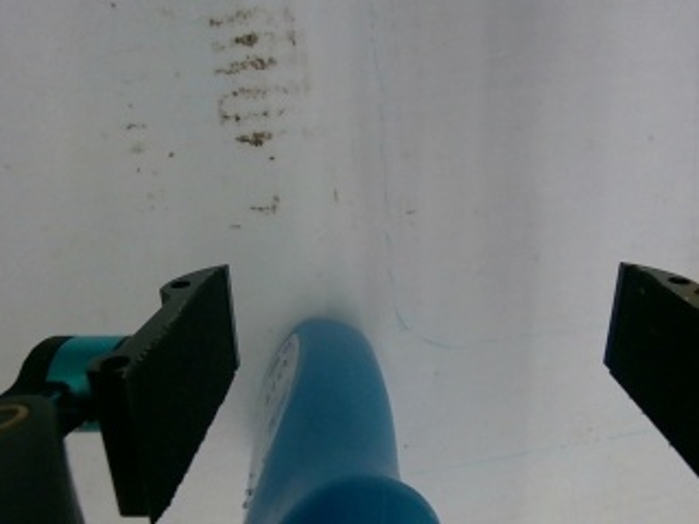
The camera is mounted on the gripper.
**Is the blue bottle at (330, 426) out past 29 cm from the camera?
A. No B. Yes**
A

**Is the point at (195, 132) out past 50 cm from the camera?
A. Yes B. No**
B

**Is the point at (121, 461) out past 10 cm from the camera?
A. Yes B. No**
B

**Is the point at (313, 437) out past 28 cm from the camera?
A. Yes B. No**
B

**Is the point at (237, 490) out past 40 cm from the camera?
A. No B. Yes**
A

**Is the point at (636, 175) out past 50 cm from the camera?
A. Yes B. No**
B

